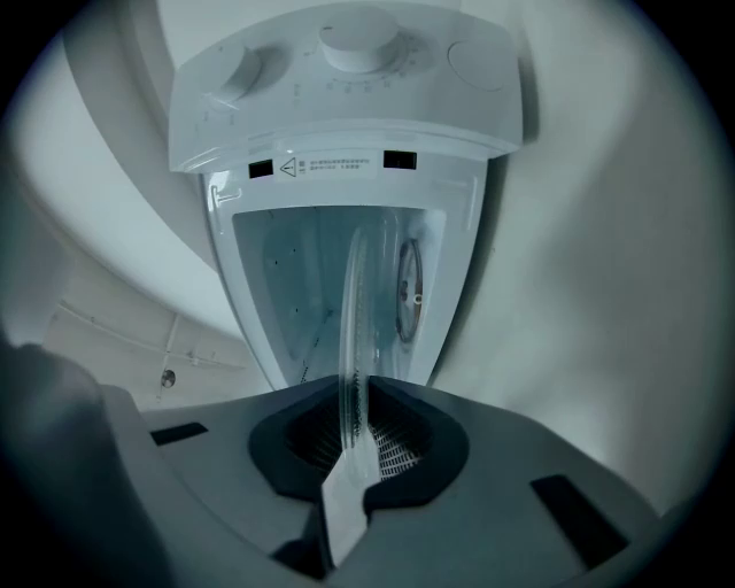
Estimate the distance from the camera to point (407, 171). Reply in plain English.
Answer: Point (407, 171) lies at roughly 95 mm from the camera.
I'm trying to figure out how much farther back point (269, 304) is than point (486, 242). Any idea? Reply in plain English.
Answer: From the camera, point (269, 304) is more distant than point (486, 242) by 76 mm.
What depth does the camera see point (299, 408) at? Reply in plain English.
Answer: The image puts point (299, 408) at a depth of 68 mm.
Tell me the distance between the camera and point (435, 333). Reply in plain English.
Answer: The image puts point (435, 333) at a depth of 170 mm.
